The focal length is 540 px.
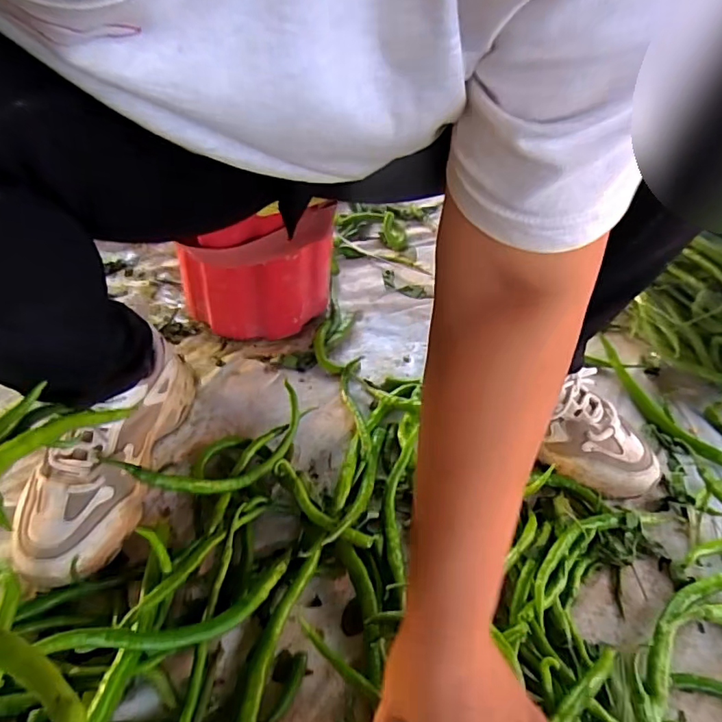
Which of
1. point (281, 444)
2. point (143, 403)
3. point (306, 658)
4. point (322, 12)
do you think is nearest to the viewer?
point (322, 12)

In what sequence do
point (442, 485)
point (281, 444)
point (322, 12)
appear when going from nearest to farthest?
point (322, 12) → point (442, 485) → point (281, 444)

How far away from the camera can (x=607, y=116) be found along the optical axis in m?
0.22

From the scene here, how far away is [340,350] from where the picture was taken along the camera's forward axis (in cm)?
68.7

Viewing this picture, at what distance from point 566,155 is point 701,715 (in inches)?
18.23

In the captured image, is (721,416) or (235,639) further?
(721,416)

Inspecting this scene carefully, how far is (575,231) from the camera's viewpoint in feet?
0.88

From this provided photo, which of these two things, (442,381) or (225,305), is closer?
(442,381)

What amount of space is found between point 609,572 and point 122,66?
53.4 centimetres

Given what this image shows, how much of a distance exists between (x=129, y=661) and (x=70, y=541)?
11.1 cm

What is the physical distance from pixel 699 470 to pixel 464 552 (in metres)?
0.40

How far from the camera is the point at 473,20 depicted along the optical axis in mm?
202

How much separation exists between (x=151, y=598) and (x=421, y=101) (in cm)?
39.6

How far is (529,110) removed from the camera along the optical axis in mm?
229

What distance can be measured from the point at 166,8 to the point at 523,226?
178mm

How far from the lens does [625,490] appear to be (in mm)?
547

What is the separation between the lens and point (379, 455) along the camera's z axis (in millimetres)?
565

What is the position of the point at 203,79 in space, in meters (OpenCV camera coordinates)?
(-0.062, -0.111, 0.212)

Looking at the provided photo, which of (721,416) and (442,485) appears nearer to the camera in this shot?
(442,485)

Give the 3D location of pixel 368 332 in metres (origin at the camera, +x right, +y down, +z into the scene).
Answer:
(0.011, -0.038, 0.720)

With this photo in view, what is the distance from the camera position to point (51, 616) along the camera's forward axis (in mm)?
431

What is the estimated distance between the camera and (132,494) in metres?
0.48

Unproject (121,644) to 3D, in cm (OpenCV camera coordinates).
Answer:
(-16.9, 20.0, 38.1)
